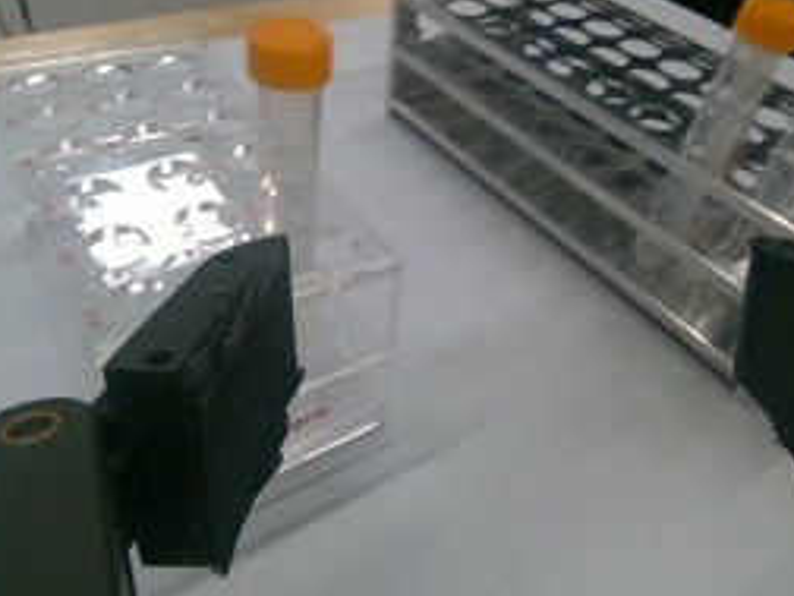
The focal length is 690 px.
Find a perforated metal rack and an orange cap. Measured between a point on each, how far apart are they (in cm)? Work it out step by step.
Perforated metal rack: at (546, 83), depth ≈ 28.1 cm
Orange cap: at (288, 42), depth ≈ 16.2 cm
Gap across the image ≈ 8.2 cm
Depth gap = 28.1 - 16.2 = 11.9 cm
Total distance = sqrt(gap across the image^2 + depth gap^2) = sqrt(8.2^2 + 11.9^2) = 14.5 cm
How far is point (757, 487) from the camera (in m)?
0.229
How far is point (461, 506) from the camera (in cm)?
21.0
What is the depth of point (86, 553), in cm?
4.9
